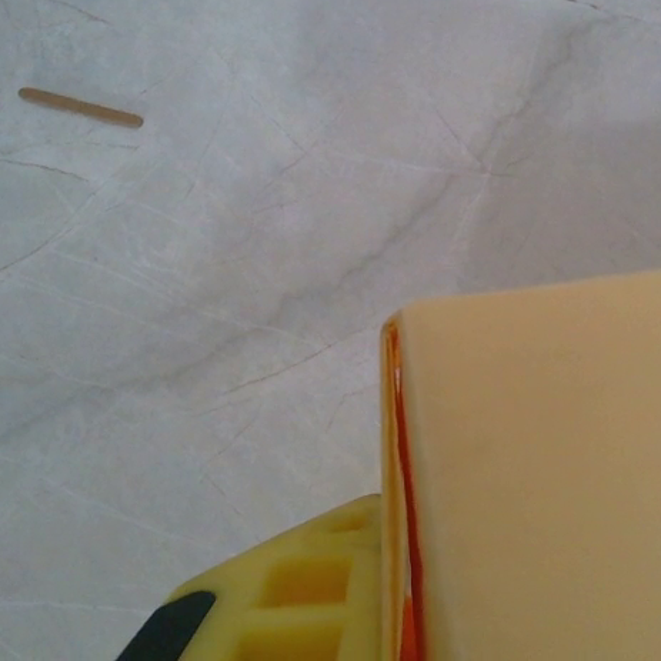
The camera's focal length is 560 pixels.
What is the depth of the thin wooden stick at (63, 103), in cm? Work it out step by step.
True size ~ 4.1 cm
Endpoints: (18, 92), (142, 123)
Apparent size = sqrt((142 - 18)**2 + (123 - 92)**2) = 128 px
Depth = focal length * true size / apparent size = 560 * 4.1 / 128 = 17.9 cm
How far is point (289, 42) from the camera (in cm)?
17.7
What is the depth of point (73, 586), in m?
0.14
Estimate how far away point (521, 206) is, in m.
0.17
